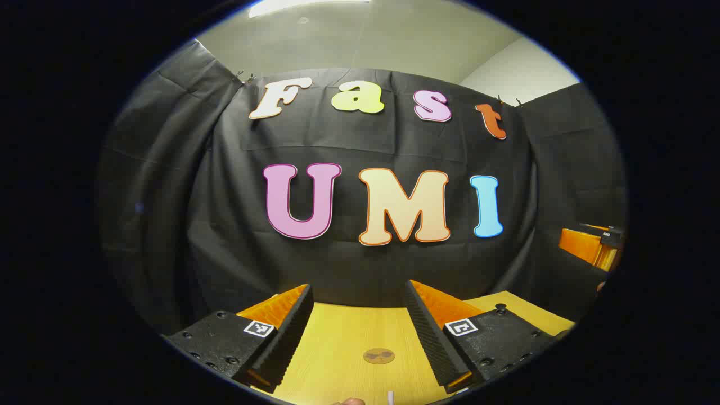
Question: Let me know the depth of pixel (358, 108).
Answer: About 534 millimetres.

Question: How far off is pixel (474, 188) from whoever took this picture?
Answer: About 536 millimetres.

Question: Tell me the distance from the viewpoint to pixel (458, 174).
Answer: About 537 millimetres.

Question: 200 millimetres — is pixel (316, 131) closer than that to the camera?
Answer: No.

Question: From the camera, how far is pixel (224, 301)?
Answer: About 500 millimetres.

Question: How far back from the lens is pixel (277, 136)?
Answer: About 529 millimetres.

Question: From this vantage point, how far off is pixel (223, 109)?
Answer: About 516 millimetres.

Question: How far apart, point to point, are pixel (224, 301) and pixel (223, 109)?
Answer: About 959 millimetres.

